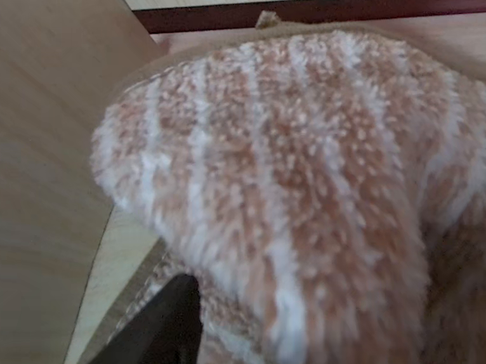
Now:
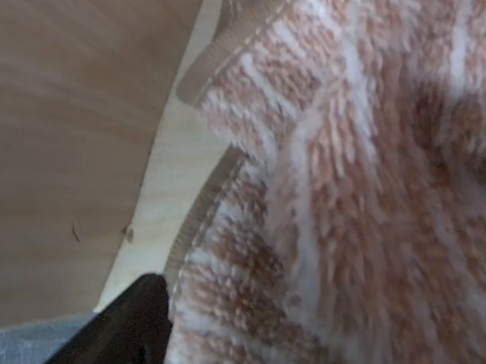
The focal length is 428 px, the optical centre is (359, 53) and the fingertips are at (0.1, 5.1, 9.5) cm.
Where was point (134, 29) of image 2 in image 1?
[66, 161]
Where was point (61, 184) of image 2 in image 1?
out of view
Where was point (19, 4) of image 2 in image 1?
out of view
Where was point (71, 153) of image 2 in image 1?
out of view
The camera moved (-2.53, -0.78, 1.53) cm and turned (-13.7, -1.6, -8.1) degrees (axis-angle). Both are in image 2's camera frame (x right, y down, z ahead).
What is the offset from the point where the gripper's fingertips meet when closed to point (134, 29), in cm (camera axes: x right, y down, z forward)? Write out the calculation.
Match in image 1: (66, 161)
Lens distortion: small
Corrected for the turn = (66, 161) rotated by (13.7, 1.6, 8.1) degrees = (84, 16)
Parallax in x = 84 - 134 = -50 px
Pixels from centre = 84 - 359 = -275 px
Depth = (focal length * move right - pixels from centre * move ahead) / parallax = (428 * (-2.53) - (-275) * 1.53) / (-50) = (-1082.84 - (-420.75)) / (-50) = -662.09 / (-50) = 13.2 cm
Right of the camera = (x - centre x) * depth / focal length = (134 - 359) * 13.2 / 428 = -6.9 cm
Down from the camera = (y - centre y) * depth / focal length = (29 - 53) * 13.2 / 428 = -0.7 cm
Offset = (right, down, depth) - fingertips = (-6.9, -0.7, 13.2) - (0.1, 5.1, 9.5) = (-7.0, -5.8, 3.7) cm
Would closing now pinch that exact spot? no
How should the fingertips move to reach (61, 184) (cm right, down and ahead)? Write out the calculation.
Match in image 1: out of view, so can't triangulate
Depth by eye ~ 11.3 cm
Right of the camera ~ -7.9 cm
Down from the camera ~ 3.3 cm
Offset = (right, down, depth) - fingertips = (-7.9, 3.3, 11.3) - (0.1, 5.1, 9.5) = (-8.0, -1.8, 1.8) cm
Would closing now pinch that exact spot? no
